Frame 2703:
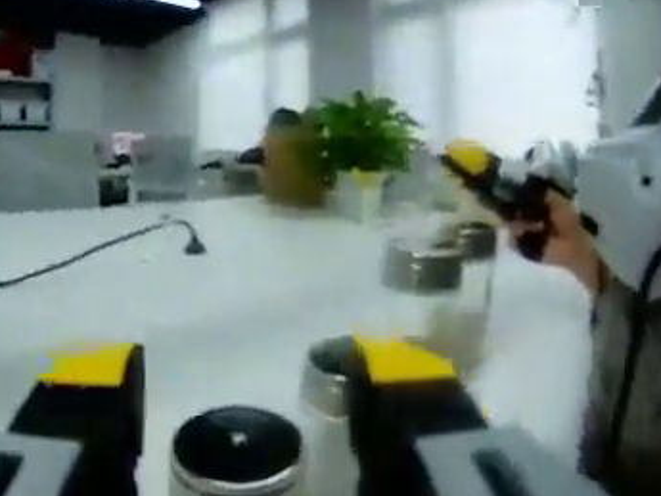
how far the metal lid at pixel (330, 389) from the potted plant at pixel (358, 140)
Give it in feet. 3.4 ft.
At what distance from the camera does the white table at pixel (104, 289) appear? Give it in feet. 1.5 ft.
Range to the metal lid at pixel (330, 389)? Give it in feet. 0.6 ft.
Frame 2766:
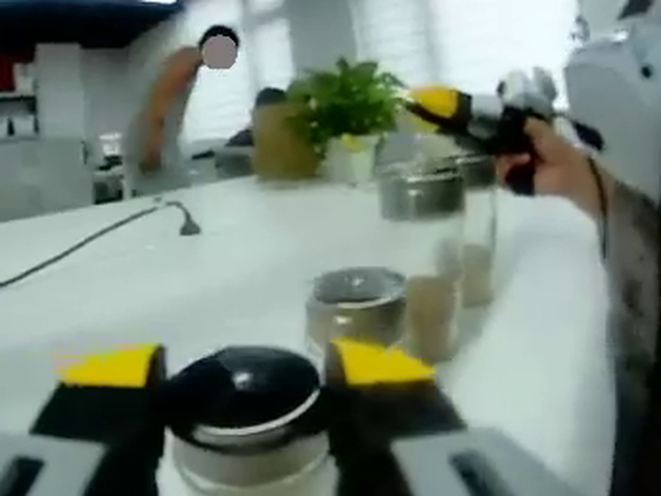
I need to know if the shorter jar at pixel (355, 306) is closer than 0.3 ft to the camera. No.
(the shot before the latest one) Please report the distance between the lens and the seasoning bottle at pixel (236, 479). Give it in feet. 0.3 ft.
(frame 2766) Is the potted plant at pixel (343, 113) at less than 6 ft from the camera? Yes.
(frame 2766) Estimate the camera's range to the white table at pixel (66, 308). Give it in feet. 1.1 ft.
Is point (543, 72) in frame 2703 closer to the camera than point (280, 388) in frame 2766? No.
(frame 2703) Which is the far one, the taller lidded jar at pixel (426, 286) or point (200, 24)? Point (200, 24).
